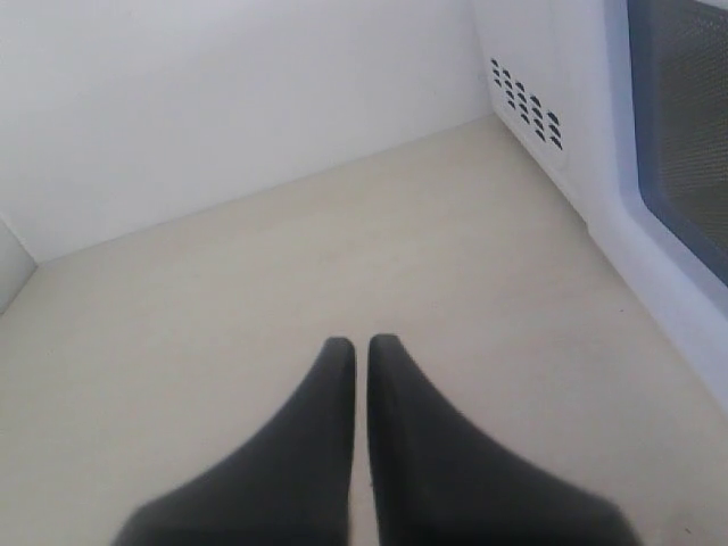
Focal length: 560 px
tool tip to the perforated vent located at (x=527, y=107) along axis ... 35.5 centimetres.
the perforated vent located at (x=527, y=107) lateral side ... Right.
